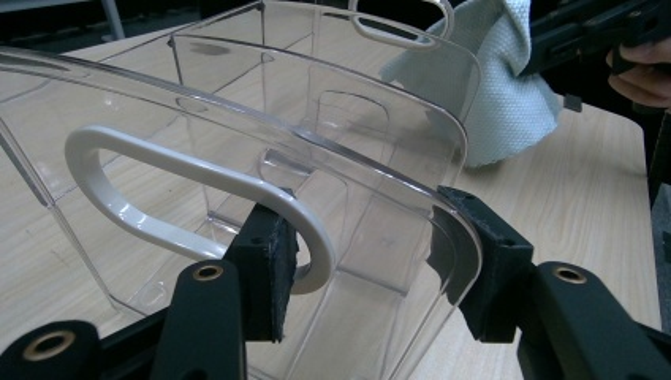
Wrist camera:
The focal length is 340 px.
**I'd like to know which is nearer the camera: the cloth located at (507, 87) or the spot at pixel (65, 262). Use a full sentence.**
Of the cloth located at (507, 87) and the spot at pixel (65, 262), the camera is closer to the spot at pixel (65, 262).

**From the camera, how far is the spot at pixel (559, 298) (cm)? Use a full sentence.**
The spot at pixel (559, 298) appears at a camera distance of 6.1 centimeters.

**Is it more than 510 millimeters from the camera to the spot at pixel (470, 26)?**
No.

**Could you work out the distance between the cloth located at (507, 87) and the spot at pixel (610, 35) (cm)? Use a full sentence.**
The direct distance between the cloth located at (507, 87) and the spot at pixel (610, 35) works out to 6.9 centimeters.

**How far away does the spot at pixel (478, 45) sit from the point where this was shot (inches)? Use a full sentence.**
The estimated depth of the spot at pixel (478, 45) from the camera is 10.4 inches.

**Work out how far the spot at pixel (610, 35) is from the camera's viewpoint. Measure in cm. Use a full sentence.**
The estimated depth of the spot at pixel (610, 35) from the camera is 23.2 centimeters.

